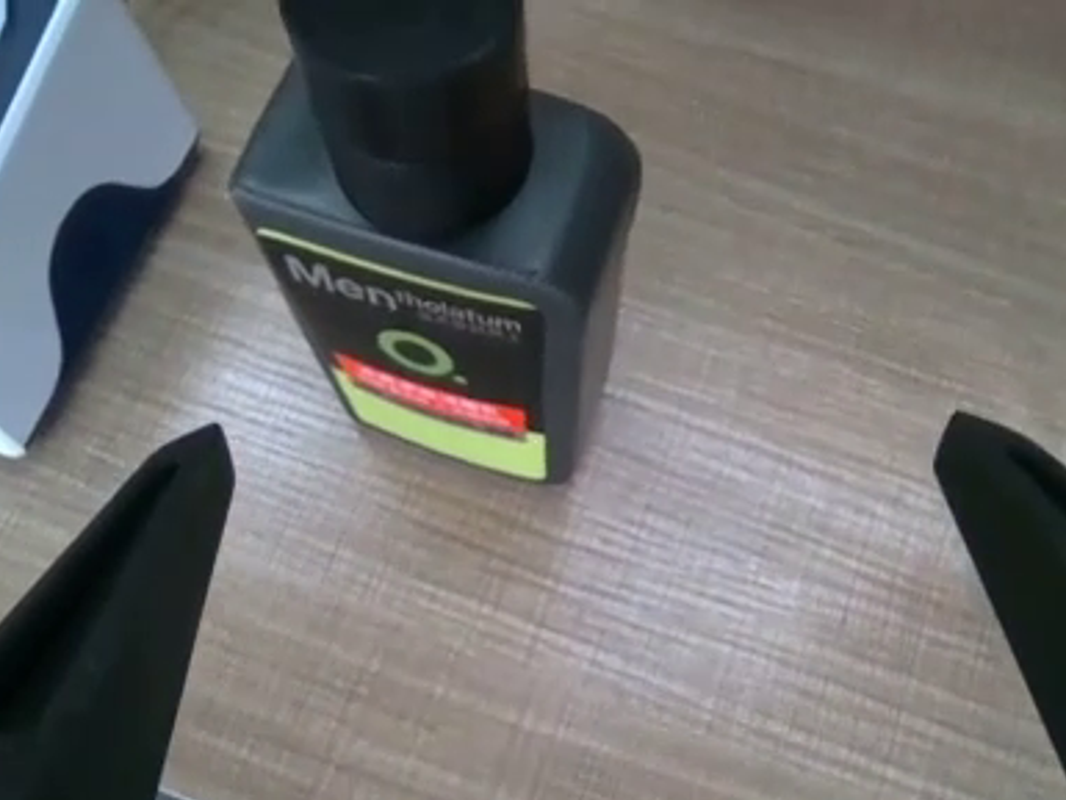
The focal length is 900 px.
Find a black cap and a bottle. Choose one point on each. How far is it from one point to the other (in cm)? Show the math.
Black cap: pixel (411, 65), depth ≈ 10.6 cm
Bottle: pixel (436, 184), depth ≈ 12.2 cm
Gap in the image plane ≈ 0.8 cm
Depth gap = 12.2 - 10.6 = 1.6 cm
Distance = √(gap in the image plane² + depth gap²) = √(0.8² + 1.6²) = 1.8 cm
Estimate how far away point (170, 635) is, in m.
0.096
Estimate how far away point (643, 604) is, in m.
0.213
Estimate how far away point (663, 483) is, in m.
0.222
